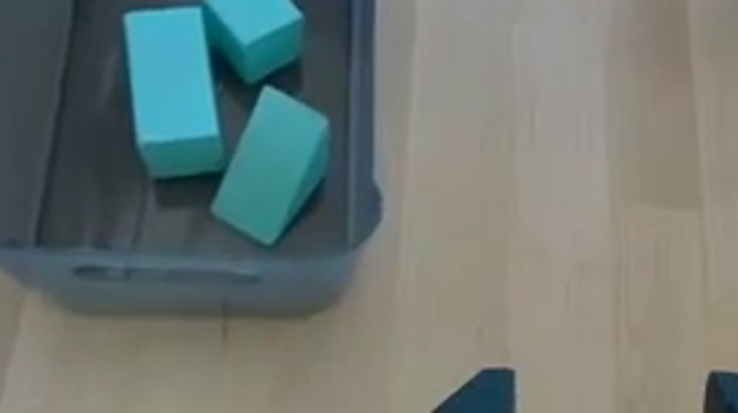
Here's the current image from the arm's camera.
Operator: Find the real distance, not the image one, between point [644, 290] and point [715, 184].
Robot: 7.2 cm
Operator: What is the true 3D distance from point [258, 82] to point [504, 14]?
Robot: 12.9 cm
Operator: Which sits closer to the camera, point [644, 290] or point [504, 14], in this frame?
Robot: Point [644, 290]
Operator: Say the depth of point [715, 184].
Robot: 41.3 cm
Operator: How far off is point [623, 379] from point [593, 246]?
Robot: 6.3 cm
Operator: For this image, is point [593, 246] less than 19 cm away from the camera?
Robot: No
